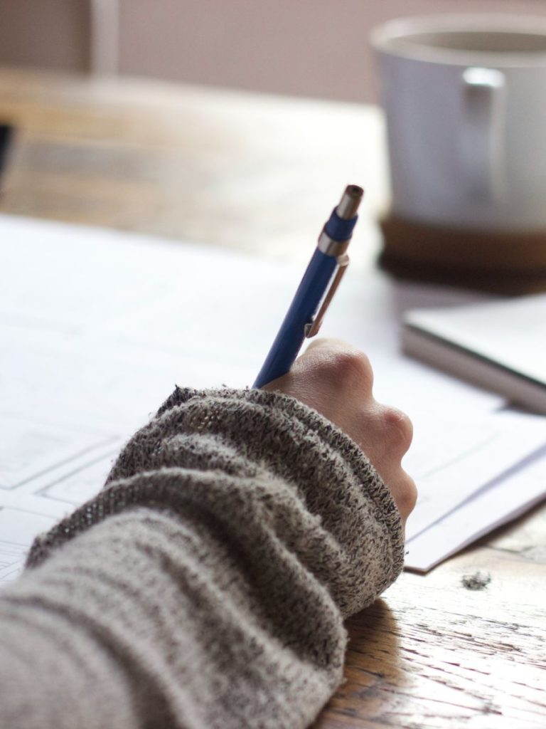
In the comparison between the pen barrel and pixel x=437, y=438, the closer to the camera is the pen barrel.
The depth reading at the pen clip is 539 millimeters.
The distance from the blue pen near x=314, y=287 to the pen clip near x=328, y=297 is 11 millimeters.
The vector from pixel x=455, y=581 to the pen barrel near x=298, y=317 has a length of 110 millimeters.
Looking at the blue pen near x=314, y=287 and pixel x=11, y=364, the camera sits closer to the blue pen near x=314, y=287.
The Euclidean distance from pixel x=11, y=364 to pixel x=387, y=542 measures 276 millimeters.
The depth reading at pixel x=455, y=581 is 545 millimeters.
